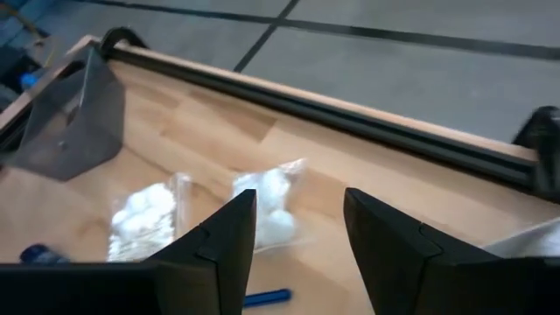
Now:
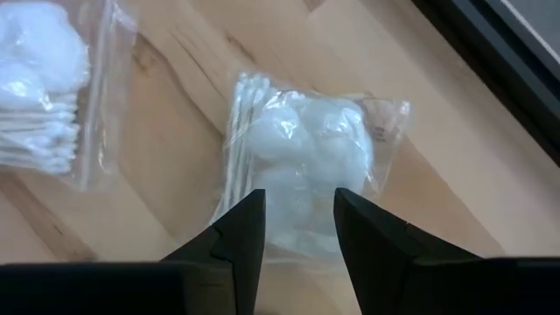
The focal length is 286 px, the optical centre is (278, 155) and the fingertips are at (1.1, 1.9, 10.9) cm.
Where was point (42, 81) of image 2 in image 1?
[158, 212]
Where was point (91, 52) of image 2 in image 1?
[175, 194]
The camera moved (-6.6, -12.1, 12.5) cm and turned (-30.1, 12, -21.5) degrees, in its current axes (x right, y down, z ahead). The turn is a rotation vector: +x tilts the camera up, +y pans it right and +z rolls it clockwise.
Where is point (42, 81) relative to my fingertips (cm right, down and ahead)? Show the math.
Same point in image 1: (158, 212)
Lens distortion: small
With the camera's turn undone = (158, 212) rotated by (30.1, -12, 21.5) degrees = (81, -16)
Parallax in y = -16 − 81 = -97 px
Pixels from centre = -16 − 155 = -171 px
Depth = (focal length × move down − pixels from centre × move ahead) ÷ parallax = (286 × (-12.1) − (-171) × 12.5) ÷ (-97) = (-3460.6 − (-2137.5)) ÷ (-97) = -1323.1 ÷ (-97) = 13.6 cm
Right of the camera ≈ -11.4 cm
Down from the camera ≈ -3.6 cm
Offset = (right, down, depth) − fingertips = (-11.4, -3.6, 13.6) − (1.1, 1.9, 10.9) = (-12.5, -5.5, 2.7) cm
Would closing now pinch that exact spot? no
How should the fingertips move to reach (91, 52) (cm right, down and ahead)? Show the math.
Same point in image 1: (175, 194)
Lens distortion: small
With the camera's turn undone = (175, 194) rotated by (30.1, -12, 21.5) degrees = (107, -30)
Parallax in y = -30 − 52 = -82 px
Pixels from centre = -30 − 155 = -185 px
Depth = (focal length × move down − pixels from centre × move ahead) ÷ parallax = (286 × (-12.1) − (-185) × 12.5) ÷ (-82) = (-3460.6 − (-2312.5)) ÷ (-82) = -1148.1 ÷ (-82) = 14.0 cm
Right of the camera ≈ -9.3 cm
Down from the camera ≈ -5.1 cm
Offset = (right, down, depth) − fingertips = (-9.3, -5.1, 14.0) − (1.1, 1.9, 10.9) = (-10.4, -7.0, 3.1) cm
Would closing now pinch that exact spot? no
